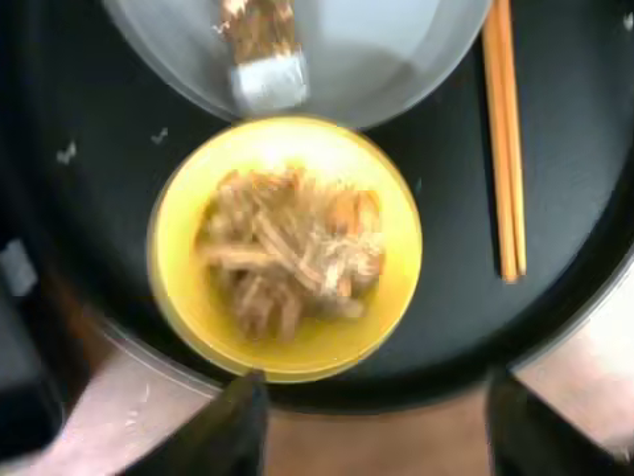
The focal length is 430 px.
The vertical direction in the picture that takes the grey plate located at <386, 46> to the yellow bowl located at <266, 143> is down.
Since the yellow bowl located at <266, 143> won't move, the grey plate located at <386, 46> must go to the left in the image to meet it.
